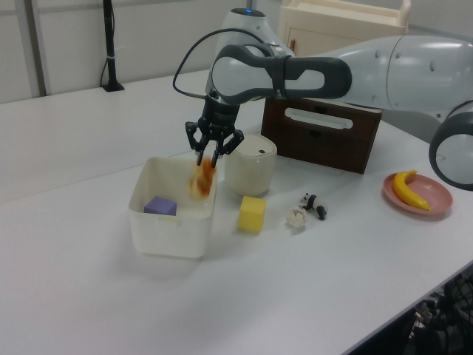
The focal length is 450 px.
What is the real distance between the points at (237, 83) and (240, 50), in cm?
5.5
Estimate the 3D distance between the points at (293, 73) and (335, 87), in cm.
7.0
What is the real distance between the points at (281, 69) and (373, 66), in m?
0.139
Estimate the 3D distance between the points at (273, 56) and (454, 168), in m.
0.369
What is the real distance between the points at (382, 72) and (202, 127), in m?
0.441
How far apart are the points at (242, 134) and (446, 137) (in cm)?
50.6
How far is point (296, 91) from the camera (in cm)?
71.1
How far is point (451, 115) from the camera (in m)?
0.618
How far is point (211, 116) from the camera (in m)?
0.950
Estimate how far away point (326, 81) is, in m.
0.679
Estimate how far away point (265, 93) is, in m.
0.743
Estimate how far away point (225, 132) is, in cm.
99.9
